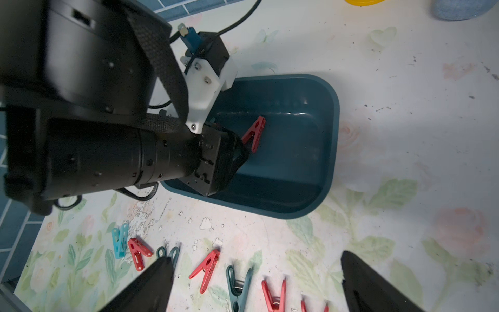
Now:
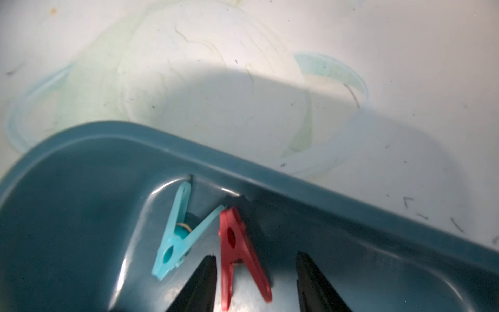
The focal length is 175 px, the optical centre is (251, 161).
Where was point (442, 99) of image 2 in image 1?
[302, 60]
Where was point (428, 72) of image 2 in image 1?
[296, 54]
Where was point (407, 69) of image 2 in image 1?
[289, 56]
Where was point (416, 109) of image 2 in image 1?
[293, 66]
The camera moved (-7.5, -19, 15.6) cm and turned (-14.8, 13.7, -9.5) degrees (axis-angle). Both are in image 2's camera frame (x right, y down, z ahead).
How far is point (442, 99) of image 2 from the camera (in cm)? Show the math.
Same point in image 1: (302, 60)
Lens distortion: small, but non-square pixels can throw off triangulation
Depth by eye ≈ 11.7 cm
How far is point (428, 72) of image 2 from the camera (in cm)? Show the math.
Same point in image 1: (296, 54)
Lens distortion: small, but non-square pixels can throw off triangulation
Depth by eye ≈ 11.9 cm
